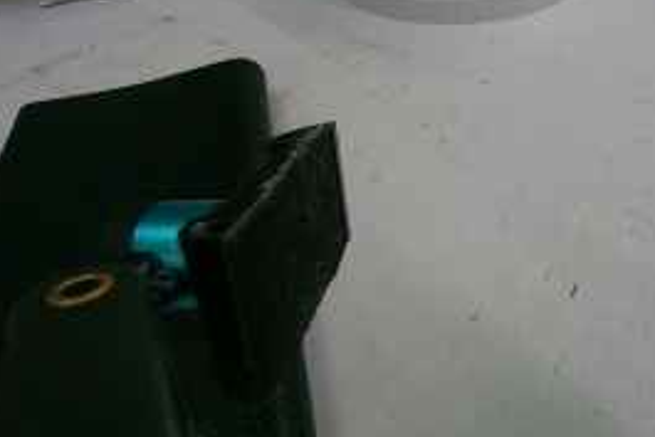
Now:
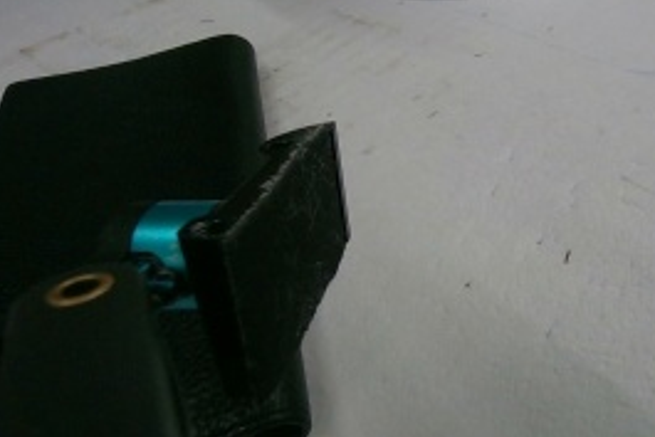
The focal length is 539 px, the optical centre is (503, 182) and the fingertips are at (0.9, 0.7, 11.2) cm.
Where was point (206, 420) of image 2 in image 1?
out of view
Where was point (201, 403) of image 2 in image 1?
out of view
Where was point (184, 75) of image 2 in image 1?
[195, 99]
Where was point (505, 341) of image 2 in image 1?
[512, 377]
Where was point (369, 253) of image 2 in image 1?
[377, 283]
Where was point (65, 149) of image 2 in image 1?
[76, 173]
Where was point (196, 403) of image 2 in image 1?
out of view
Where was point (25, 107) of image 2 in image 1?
[38, 129]
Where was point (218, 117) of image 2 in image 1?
[229, 143]
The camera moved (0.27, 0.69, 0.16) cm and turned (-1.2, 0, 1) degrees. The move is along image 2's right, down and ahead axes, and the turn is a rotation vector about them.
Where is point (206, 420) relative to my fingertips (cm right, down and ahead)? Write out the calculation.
Same point in image 1: out of view, so can't triangulate
Depth ≈ 12.0 cm
Right of the camera = (x - centre x) · depth / focal length = (206 - 503) · 12.0 / 539 = -6.6 cm
Down from the camera = (y - centre y) · depth / focal length = (420 - 182) · 12.0 / 539 = 5.3 cm
From the fingertips = (right, down, depth) - fingertips = (-6.6, 5.3, 12.0) - (0.9, 0.7, 11.2) = (-7.5, 4.6, 0.8) cm
Would closing now pinch that exact spot? no
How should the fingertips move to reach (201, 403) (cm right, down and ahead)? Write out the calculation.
Same point in image 1: out of view, so can't triangulate
Depth ≈ 12.2 cm
Right of the camera = (x - centre x) · depth / focal length = (201 - 503) · 12.2 / 539 = -6.8 cm
Down from the camera = (y - centre y) · depth / focal length = (403 - 182) · 12.2 / 539 = 5.0 cm
From the fingertips = (right, down, depth) - fingertips = (-6.8, 5.0, 12.2) - (0.9, 0.7, 11.2) = (-7.7, 4.3, 1.0) cm
Would closing now pinch that exact spot? no
